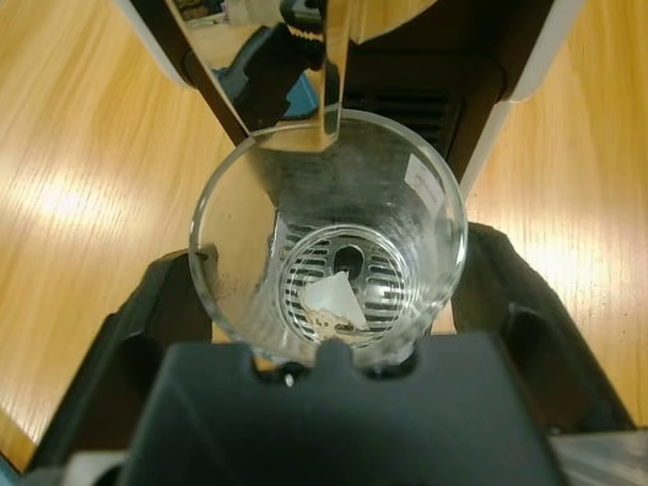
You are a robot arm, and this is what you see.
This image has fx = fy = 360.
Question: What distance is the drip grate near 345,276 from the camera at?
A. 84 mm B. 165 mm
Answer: B.

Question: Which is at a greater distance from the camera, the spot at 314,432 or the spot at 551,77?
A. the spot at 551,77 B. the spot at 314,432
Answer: A.

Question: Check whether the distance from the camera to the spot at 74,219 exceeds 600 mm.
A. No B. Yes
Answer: A.

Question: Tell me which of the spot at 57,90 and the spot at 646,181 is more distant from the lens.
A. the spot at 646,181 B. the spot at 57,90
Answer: B.

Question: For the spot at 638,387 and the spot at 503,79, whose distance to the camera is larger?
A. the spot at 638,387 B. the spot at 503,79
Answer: A.

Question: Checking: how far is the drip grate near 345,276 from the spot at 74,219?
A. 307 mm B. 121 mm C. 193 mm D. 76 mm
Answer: C.

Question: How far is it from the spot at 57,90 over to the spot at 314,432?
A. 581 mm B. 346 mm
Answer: B.

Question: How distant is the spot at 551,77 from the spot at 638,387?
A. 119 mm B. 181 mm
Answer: B.

